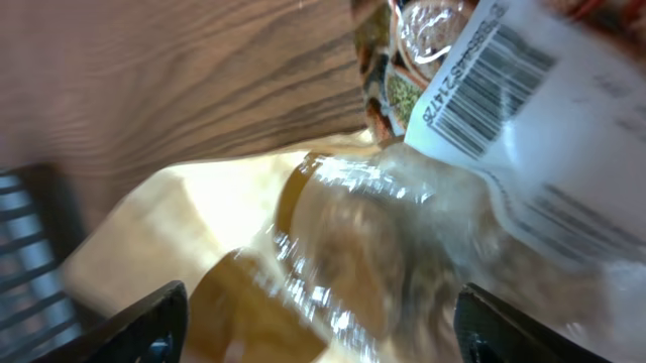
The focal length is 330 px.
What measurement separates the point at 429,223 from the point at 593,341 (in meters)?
0.063

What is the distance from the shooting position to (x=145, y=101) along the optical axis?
0.233 m

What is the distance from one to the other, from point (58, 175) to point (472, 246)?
1.510 feet

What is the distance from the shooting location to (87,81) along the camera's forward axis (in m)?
0.279

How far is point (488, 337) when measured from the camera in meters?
0.077

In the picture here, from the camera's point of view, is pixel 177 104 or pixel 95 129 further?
pixel 95 129

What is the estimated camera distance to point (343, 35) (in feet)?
0.430

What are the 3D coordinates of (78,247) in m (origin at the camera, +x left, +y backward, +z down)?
(0.284, -0.381, 0.080)

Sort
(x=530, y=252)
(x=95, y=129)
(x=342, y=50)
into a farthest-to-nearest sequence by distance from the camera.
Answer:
(x=95, y=129), (x=342, y=50), (x=530, y=252)

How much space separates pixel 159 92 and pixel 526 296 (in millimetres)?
231

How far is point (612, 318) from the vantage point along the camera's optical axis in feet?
0.336

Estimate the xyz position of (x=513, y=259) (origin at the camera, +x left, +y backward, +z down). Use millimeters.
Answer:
(-67, -113, 28)

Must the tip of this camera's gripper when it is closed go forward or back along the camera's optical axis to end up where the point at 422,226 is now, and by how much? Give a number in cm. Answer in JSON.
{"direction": "forward", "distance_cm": 3.2}

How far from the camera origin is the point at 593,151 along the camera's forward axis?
9.1 cm

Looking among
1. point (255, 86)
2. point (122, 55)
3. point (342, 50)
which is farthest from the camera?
point (122, 55)

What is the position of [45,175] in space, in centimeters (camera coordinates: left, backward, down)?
(31.8, -37.7, -0.5)

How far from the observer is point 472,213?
11.5 cm

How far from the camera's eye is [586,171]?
9.3 cm

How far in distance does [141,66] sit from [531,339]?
253 mm

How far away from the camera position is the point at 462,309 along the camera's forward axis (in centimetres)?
9.0

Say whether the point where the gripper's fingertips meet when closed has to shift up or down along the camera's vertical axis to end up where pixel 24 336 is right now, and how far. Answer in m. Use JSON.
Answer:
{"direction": "down", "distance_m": 0.128}

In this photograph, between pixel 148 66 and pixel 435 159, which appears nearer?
pixel 435 159

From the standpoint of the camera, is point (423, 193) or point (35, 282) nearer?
point (423, 193)

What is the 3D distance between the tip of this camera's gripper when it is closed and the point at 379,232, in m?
0.050

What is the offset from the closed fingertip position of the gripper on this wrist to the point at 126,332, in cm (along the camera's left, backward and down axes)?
(3.9, 2.8, -0.4)

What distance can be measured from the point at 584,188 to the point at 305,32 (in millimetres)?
116

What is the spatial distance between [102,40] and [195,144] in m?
0.122
